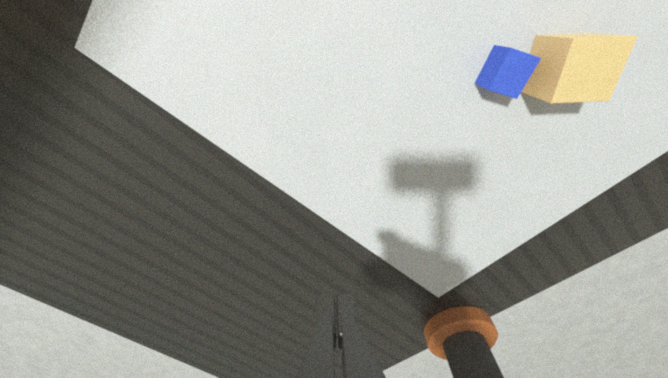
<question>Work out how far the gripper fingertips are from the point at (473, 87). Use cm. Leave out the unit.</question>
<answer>19.9</answer>
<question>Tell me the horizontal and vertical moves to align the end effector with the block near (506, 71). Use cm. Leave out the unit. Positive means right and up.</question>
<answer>(12.4, 7.6)</answer>
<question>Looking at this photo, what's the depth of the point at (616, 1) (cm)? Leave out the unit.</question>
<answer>20.1</answer>
